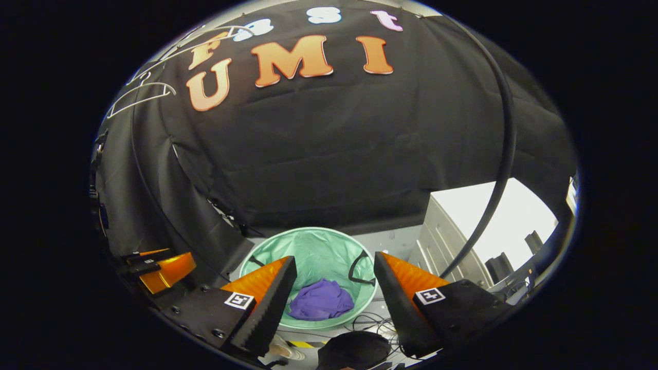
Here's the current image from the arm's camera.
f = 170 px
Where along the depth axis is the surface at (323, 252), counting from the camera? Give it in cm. 63.7 centimetres.
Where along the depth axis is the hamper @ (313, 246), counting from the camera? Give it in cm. 63.2 centimetres.
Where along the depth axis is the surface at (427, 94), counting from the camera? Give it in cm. 63.1 centimetres.
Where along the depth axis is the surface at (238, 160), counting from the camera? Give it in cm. 81.8 centimetres.
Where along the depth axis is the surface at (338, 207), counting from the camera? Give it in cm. 106.6 centimetres.
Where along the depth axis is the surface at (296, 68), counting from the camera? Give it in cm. 55.5 centimetres.
